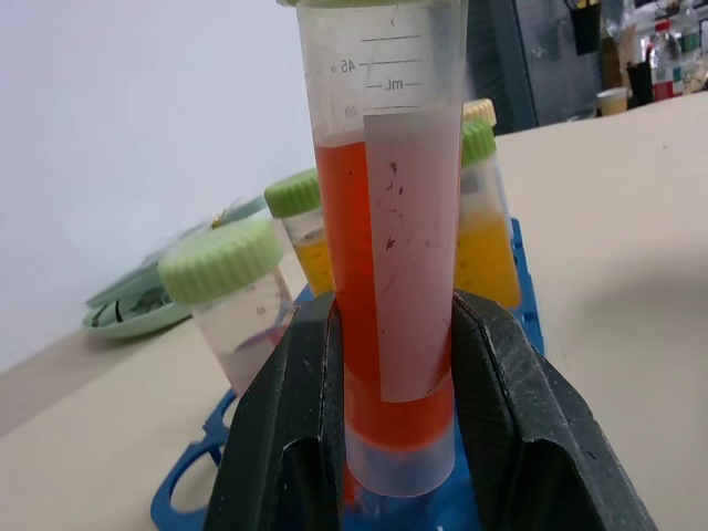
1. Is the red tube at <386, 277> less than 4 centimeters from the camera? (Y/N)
N
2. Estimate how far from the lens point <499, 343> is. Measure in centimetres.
7.3
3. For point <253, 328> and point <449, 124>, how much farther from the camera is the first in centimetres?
5.1
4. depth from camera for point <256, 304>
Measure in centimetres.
12.3
